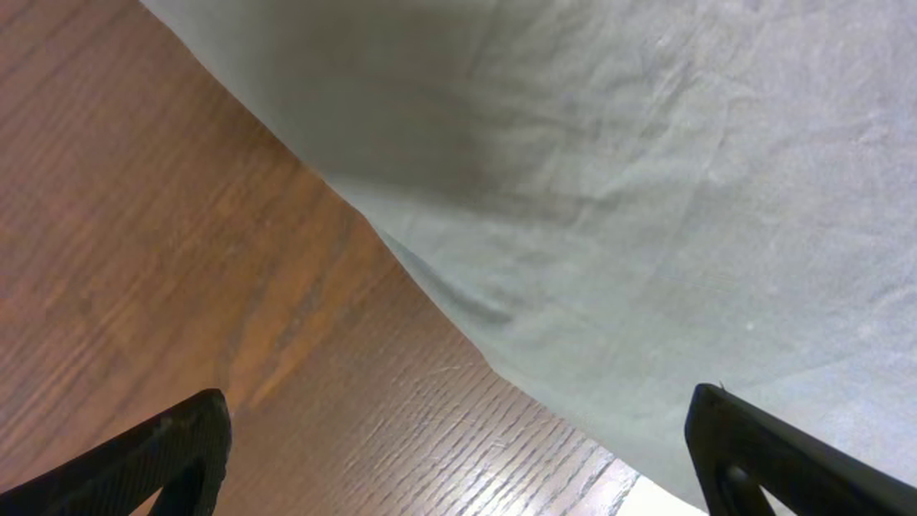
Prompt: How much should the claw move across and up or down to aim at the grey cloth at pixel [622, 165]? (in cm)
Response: 6.6 centimetres to the right and 2.7 centimetres up should do it.

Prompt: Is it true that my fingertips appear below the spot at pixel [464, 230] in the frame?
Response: Yes.

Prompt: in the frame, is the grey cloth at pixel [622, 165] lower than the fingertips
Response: No.

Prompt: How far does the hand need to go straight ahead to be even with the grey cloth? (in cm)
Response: About 11.2 centimetres.

